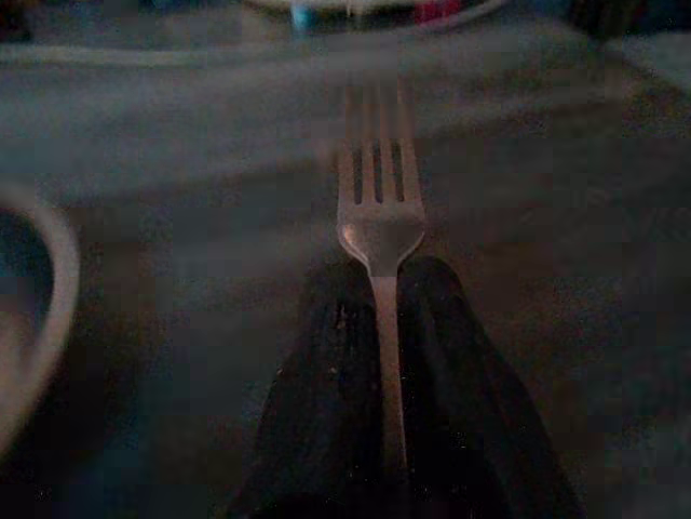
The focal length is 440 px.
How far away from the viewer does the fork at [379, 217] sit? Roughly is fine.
0.12 meters
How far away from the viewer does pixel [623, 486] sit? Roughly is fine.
0.08 meters
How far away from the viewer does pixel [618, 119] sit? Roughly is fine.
0.19 meters
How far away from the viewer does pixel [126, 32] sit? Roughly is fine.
0.31 meters
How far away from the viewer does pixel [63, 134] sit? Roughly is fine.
0.20 meters
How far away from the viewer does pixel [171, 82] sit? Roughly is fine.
0.24 meters
